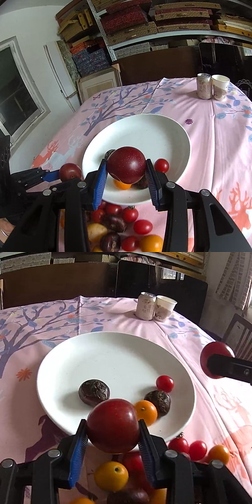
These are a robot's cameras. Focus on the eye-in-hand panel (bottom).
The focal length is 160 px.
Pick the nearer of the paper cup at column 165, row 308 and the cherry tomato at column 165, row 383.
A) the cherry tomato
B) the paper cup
A
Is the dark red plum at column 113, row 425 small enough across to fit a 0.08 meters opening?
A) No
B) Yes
B
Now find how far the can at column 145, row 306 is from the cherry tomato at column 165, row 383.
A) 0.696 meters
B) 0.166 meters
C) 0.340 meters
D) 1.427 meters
C
